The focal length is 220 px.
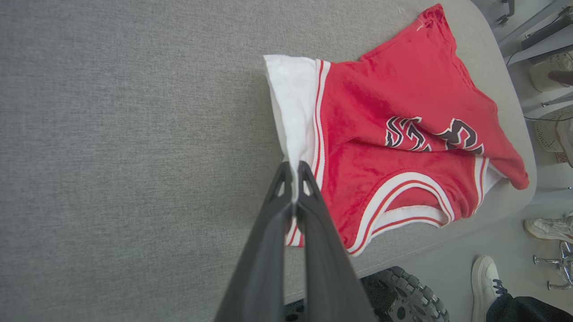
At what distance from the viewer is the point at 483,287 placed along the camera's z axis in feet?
2.377

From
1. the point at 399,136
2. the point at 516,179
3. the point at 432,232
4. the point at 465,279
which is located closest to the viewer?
the point at 399,136

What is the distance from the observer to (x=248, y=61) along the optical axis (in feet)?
0.635

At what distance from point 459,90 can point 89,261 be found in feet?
1.524

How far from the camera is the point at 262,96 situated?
0.639ft

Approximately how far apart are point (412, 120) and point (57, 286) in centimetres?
32.1

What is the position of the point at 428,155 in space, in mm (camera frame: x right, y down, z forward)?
(177, 3, 266)

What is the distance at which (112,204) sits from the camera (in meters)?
0.144

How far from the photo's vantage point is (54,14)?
0.143 metres

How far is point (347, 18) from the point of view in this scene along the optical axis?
25.7cm

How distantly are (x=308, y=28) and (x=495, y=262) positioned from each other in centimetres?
117.6

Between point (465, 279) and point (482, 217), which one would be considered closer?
point (482, 217)

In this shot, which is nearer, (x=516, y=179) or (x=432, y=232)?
(x=432, y=232)

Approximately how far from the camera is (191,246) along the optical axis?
161mm

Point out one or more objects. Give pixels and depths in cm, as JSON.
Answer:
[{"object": "white sleeve", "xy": [290, 90], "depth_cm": 14.9}]

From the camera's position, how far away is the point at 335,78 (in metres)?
0.201

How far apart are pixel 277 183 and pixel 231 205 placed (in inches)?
3.73

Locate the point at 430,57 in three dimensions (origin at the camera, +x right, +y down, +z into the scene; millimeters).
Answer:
(210, -138, 308)
